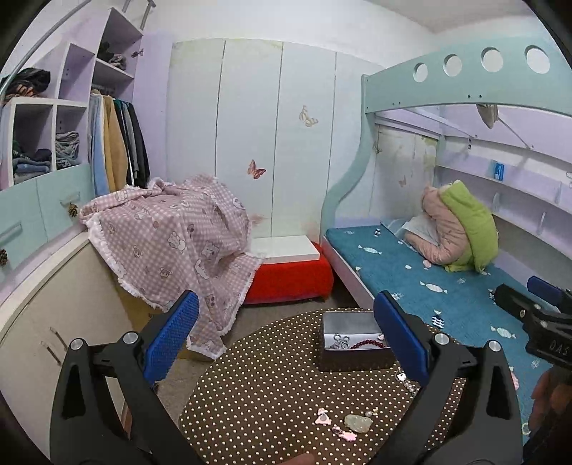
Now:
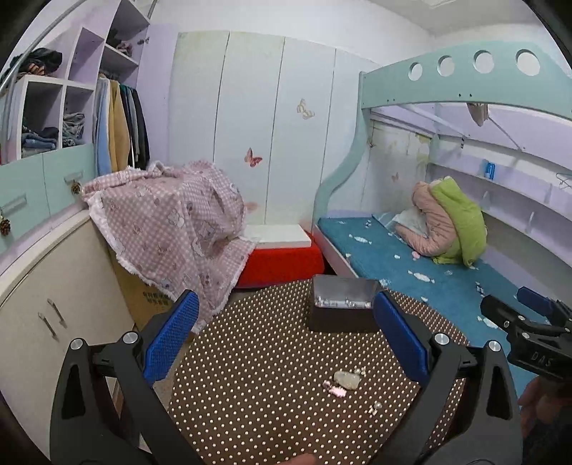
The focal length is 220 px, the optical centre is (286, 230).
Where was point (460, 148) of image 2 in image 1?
[467, 149]
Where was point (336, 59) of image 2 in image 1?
[337, 62]
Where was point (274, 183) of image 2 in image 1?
[279, 195]
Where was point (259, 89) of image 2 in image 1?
[258, 97]
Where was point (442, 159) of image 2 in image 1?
[449, 161]
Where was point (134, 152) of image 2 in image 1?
[132, 169]
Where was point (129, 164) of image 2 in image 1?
[128, 181]
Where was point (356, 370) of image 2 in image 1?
[368, 412]
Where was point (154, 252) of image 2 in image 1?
[156, 276]
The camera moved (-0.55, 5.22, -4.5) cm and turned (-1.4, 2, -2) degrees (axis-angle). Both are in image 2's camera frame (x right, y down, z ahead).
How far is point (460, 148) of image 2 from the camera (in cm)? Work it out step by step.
In image 1: (467, 149)
Lens distortion: too large to triangulate
Estimated depth ≈ 138.3 cm
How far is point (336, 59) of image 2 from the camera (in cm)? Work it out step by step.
In image 1: (337, 62)
Lens distortion: too large to triangulate
Estimated depth ≈ 125.7 cm
